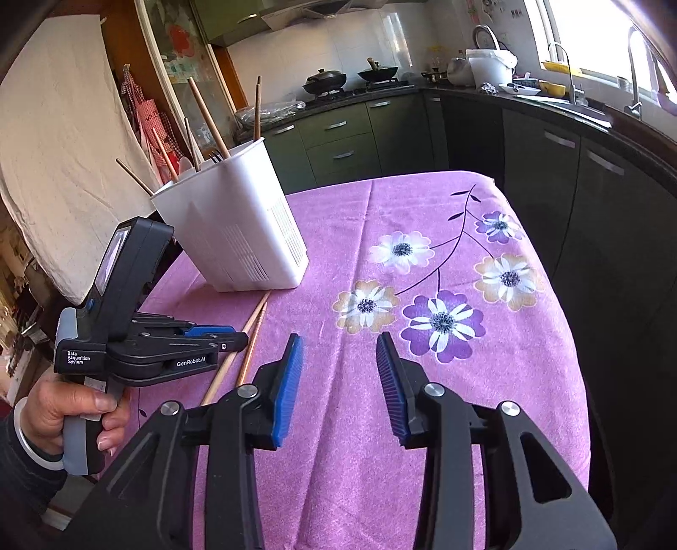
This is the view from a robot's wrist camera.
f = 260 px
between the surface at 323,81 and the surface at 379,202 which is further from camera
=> The surface at 323,81
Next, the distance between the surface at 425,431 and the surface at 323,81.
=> 192.5 centimetres
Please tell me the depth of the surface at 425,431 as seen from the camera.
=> 6.5 centimetres
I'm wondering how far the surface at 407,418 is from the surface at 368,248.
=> 24.6 centimetres
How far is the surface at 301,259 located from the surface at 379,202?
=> 16.5 centimetres
